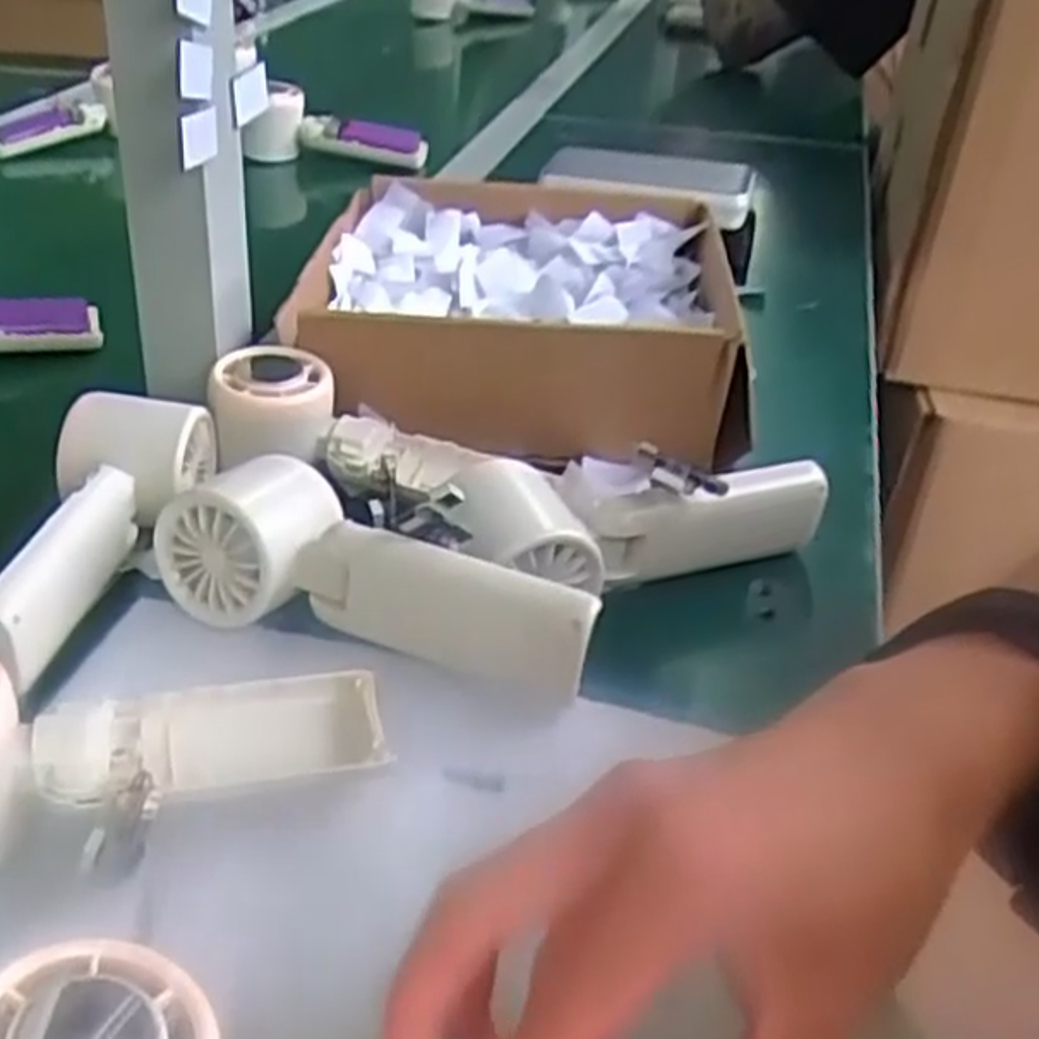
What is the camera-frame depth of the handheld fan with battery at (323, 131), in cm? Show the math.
Opposite edges: (243, 132), (428, 145)
True size parallel to the image plane ≈ 16.3 cm
Size in the image = √((428 - 243)² + (145 - 132)²) = 185 px
Focal length ≈ 1140 px
Depth = focal length · true size / size in the image = 1140 · 16.3 / 185 = 100.4 cm
